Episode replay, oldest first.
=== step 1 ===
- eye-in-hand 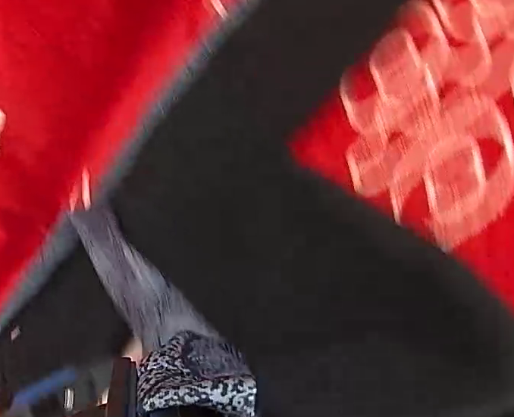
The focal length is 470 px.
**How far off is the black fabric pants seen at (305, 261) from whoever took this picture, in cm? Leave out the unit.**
31.6

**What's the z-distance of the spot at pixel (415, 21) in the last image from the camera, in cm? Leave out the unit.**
29.2

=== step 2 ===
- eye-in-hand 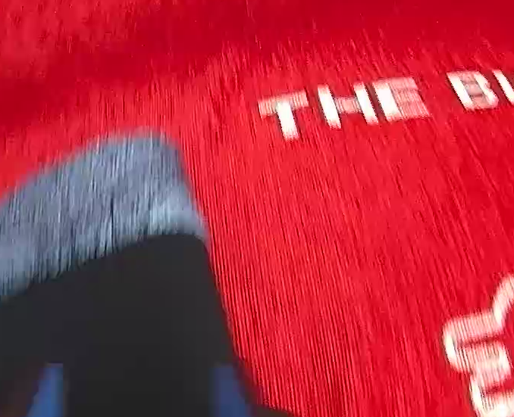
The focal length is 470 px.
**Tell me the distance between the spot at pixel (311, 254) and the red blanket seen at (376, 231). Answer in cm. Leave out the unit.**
3.7

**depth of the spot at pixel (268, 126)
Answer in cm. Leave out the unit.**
26.7

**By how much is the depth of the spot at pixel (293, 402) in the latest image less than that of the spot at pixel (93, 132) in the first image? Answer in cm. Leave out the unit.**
34.3

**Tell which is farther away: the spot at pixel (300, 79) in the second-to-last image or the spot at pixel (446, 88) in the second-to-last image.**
spot at pixel (300, 79) in the second-to-last image

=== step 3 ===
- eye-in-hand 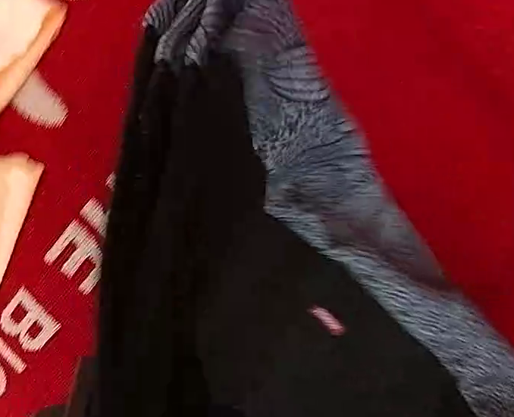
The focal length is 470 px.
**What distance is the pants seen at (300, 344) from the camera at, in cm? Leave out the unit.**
21.8

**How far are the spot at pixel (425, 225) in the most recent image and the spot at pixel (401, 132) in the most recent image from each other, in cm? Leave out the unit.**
4.7

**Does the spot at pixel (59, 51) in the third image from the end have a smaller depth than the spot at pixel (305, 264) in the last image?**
Nope

